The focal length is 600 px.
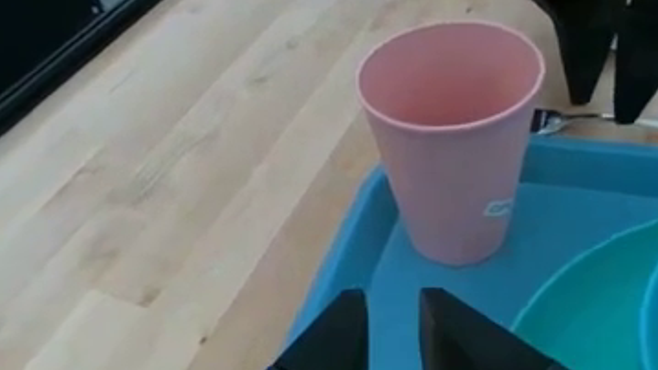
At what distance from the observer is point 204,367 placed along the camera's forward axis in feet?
0.982

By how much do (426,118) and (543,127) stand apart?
0.380 feet

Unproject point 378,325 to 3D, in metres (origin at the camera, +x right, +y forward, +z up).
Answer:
(0.024, 0.293, -0.070)

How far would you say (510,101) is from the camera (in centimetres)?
27.4

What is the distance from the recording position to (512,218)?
1.069ft

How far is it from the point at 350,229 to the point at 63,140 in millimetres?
285

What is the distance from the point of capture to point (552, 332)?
251 mm

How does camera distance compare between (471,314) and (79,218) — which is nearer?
(471,314)

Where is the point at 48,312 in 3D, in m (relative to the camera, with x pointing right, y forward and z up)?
(-0.166, 0.347, -0.075)

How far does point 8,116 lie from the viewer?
1.653 feet

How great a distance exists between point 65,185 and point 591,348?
14.23 inches

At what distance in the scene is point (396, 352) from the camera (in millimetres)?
280

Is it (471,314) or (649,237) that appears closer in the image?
(471,314)

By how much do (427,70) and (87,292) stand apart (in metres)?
0.235

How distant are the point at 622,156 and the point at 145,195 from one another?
297 mm

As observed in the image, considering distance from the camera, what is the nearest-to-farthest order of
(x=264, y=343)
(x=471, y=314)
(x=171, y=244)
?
1. (x=471, y=314)
2. (x=264, y=343)
3. (x=171, y=244)

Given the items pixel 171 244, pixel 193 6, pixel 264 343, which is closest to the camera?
pixel 264 343

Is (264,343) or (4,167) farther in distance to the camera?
(4,167)

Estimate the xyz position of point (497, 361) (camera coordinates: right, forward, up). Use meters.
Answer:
(0.021, 0.074, -0.023)

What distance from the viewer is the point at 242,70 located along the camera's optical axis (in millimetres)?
498

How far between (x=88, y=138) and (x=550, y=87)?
349 millimetres

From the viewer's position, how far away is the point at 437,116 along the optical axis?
299 millimetres

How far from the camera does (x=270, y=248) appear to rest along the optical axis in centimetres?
34.9
